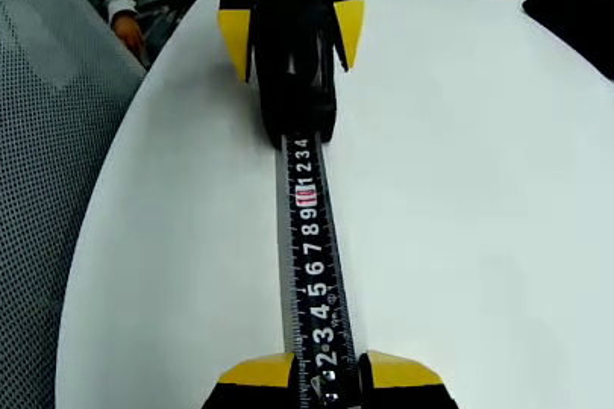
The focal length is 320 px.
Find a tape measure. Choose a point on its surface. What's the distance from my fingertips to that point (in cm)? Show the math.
Where the fingertips would meet: at (331, 351), depth ~ 12.5 cm
Tape measure: at (317, 297), depth ~ 13.0 cm
Forward = object depth - fingertip depth = 13.0 - 12.5 = 0.5 cm
Right of the fingertips ~ -0.6 cm
Down from the fingertips ~ -2.3 cm
Total distance = sqrt(forward**2 + right**2 + down**2) = sqrt(0.5**2 + (-0.6)**2 + (-2.3)**2) = 2.4 cm
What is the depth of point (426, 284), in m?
0.147
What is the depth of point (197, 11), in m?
0.376
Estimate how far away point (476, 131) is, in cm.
21.1
